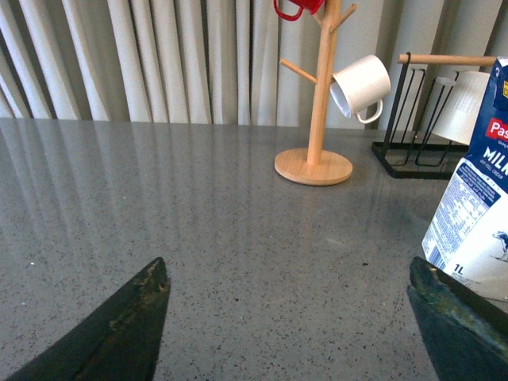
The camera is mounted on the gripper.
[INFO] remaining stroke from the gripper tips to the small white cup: 15.0 in
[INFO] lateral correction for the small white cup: right 5.6 in
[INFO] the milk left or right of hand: right
